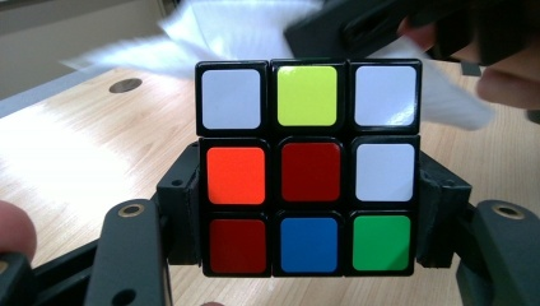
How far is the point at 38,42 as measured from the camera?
4.082ft

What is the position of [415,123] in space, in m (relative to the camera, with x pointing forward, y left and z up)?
(0.074, -0.039, 0.008)

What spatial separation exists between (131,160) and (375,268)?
263 millimetres

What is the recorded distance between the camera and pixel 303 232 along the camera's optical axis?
7.7cm

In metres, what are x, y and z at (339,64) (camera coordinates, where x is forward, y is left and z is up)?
(0.072, -0.018, 0.023)

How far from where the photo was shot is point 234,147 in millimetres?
75

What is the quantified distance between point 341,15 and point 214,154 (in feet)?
0.213

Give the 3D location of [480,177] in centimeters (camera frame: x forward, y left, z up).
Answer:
(22.2, -17.1, -2.0)

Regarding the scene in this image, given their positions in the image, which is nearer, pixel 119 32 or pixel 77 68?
pixel 77 68

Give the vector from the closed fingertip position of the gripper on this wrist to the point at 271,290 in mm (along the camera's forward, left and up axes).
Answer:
(57, 9, -82)

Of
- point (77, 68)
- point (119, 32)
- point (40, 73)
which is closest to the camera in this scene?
point (40, 73)

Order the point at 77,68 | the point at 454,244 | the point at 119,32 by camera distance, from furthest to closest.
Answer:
the point at 119,32 > the point at 77,68 > the point at 454,244

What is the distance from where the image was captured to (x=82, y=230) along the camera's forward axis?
215 mm

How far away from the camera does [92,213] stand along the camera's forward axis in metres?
0.228

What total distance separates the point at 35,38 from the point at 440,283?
167.6 centimetres

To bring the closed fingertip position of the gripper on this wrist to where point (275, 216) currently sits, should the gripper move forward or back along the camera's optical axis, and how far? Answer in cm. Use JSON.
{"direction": "back", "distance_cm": 3.5}

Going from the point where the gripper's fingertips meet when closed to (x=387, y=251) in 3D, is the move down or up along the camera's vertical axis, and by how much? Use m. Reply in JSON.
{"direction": "down", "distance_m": 0.026}

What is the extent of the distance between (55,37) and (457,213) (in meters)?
1.704

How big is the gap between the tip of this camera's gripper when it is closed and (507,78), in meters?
0.113

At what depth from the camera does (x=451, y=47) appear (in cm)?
11.9

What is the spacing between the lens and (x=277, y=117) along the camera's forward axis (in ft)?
0.246

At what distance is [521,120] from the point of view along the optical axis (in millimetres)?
274

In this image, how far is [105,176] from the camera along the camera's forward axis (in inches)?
10.30

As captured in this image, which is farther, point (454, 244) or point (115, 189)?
point (115, 189)

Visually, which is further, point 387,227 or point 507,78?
point 507,78

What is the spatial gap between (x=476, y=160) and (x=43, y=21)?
1670 mm

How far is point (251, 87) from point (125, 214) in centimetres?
4.5
